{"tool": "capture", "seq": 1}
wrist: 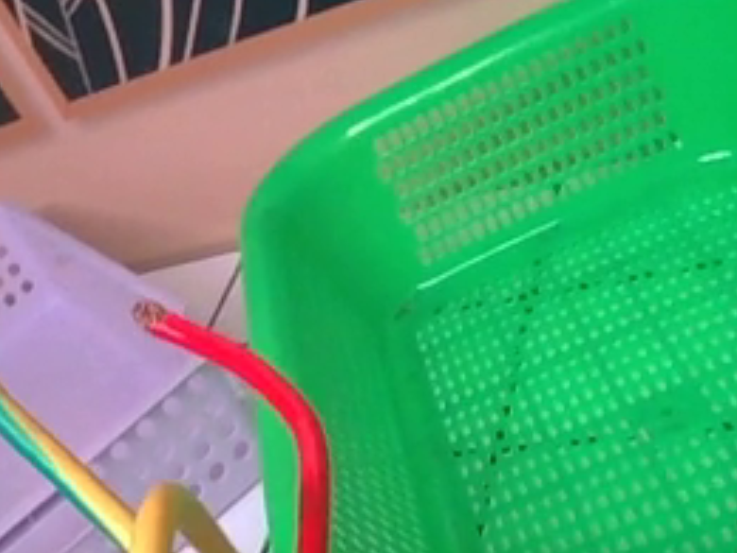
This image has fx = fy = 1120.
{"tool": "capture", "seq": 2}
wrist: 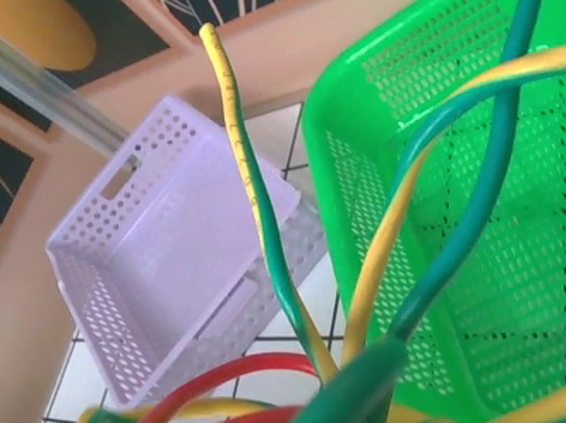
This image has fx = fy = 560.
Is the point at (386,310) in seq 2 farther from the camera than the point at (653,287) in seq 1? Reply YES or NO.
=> NO.
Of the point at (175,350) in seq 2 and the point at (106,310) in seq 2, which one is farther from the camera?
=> The point at (106,310) in seq 2.
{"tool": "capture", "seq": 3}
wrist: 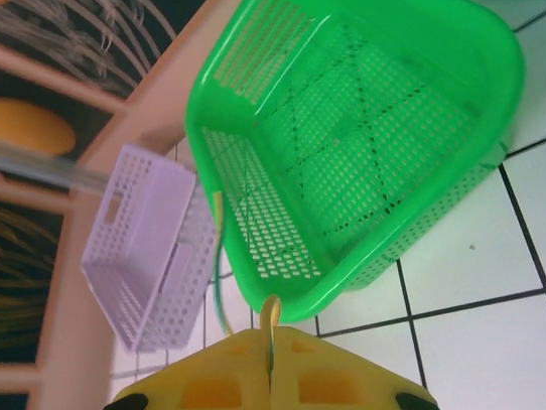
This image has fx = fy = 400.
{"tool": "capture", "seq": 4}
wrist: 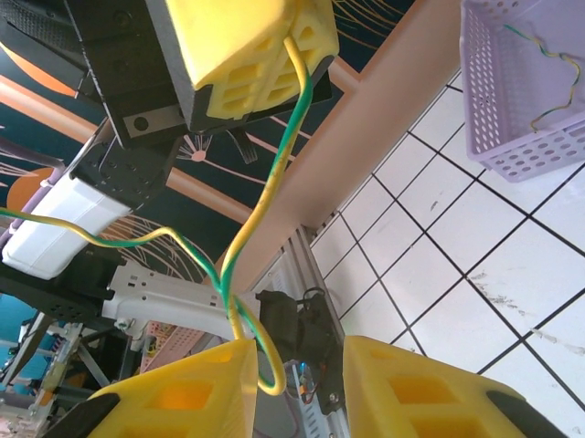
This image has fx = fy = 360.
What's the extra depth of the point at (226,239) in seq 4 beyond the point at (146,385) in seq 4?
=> 750 mm.
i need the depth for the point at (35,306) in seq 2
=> 788 mm.
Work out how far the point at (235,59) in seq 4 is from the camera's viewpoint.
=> 97 mm.
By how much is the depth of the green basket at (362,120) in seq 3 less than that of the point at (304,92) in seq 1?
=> 261 mm.
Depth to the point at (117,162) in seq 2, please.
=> 732 mm.
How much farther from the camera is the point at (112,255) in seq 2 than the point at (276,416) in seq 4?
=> 149 mm.
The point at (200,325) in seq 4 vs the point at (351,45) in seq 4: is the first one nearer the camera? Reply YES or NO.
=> YES.
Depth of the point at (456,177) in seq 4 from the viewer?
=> 524 mm.
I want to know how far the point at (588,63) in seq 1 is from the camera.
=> 554 mm.
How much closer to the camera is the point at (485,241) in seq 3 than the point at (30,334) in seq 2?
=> 474 mm.
